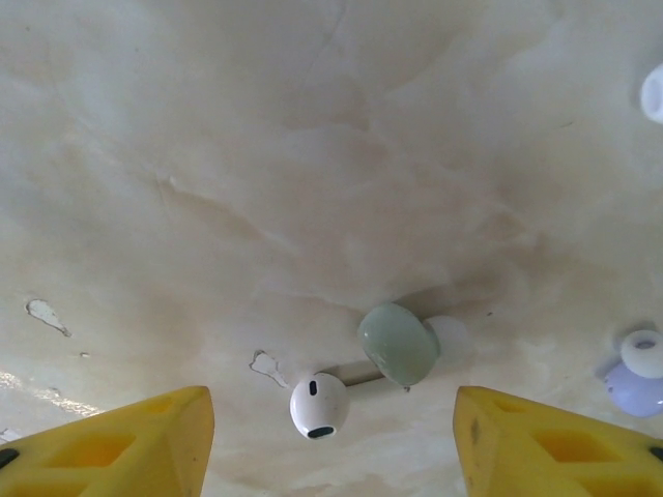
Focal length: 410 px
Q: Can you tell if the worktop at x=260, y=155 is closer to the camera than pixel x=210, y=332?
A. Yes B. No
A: A
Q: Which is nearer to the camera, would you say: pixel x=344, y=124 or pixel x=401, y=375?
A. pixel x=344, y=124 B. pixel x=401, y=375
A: A
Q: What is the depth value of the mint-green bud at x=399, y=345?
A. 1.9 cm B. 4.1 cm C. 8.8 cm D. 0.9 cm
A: C
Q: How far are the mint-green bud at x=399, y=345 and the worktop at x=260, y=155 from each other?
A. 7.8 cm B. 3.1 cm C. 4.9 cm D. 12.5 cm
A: C
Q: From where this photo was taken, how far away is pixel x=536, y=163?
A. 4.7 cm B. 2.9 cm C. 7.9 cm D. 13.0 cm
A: C
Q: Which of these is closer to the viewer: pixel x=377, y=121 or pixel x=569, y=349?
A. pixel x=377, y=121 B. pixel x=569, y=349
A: A
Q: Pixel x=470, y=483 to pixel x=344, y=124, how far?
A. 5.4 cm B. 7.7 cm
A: B
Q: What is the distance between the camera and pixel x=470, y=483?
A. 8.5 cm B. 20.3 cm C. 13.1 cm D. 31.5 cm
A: A
